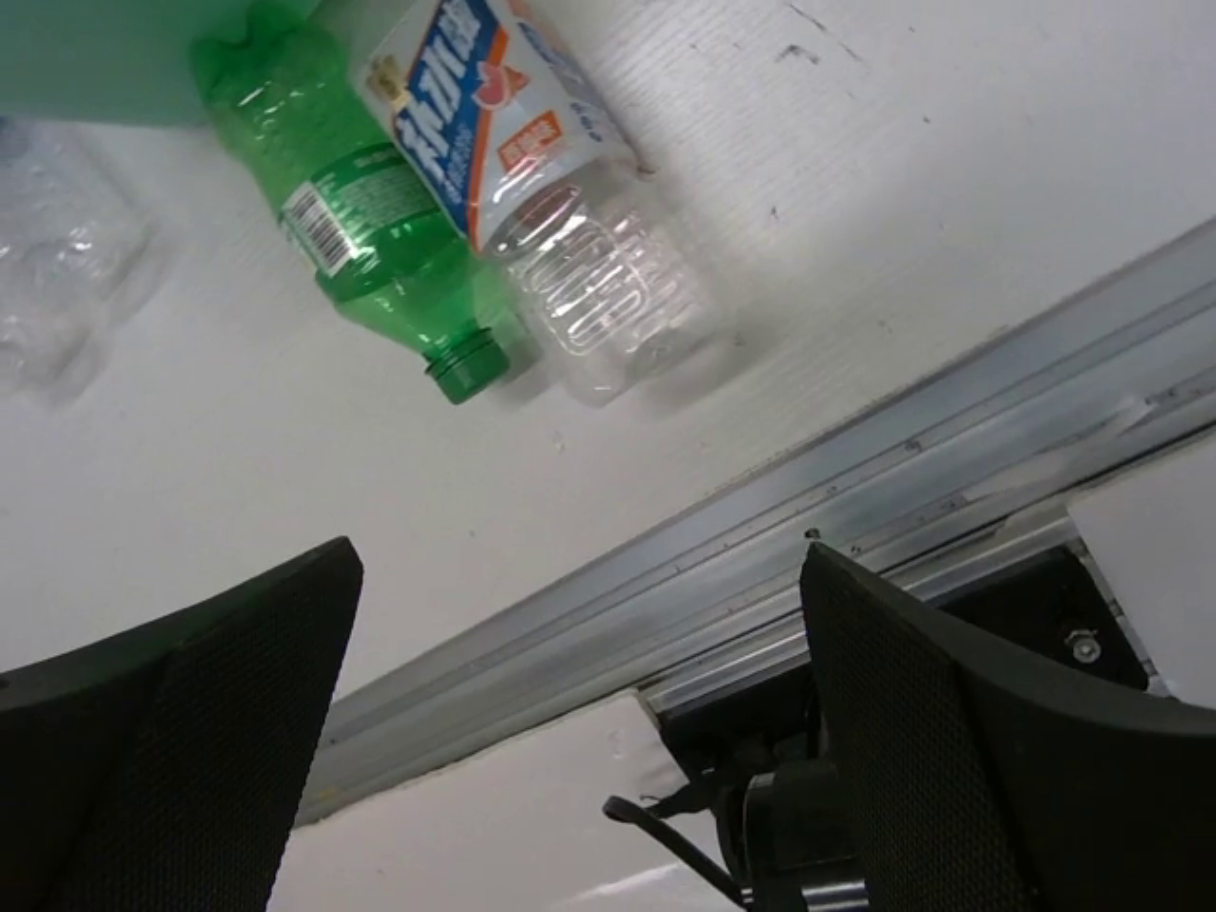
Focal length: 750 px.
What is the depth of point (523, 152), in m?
0.238
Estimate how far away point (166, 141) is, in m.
0.343
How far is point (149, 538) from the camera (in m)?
0.424
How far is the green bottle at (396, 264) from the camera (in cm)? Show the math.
Physical size: about 15.7 cm
Endpoints: (244, 41), (481, 388)
Apparent size = sqrt((481 - 244)^2 + (388 - 41)^2) = 420 px
Depth = focal length * physical size / apparent size = 750 * 15.7 / 420 = 28.0 cm
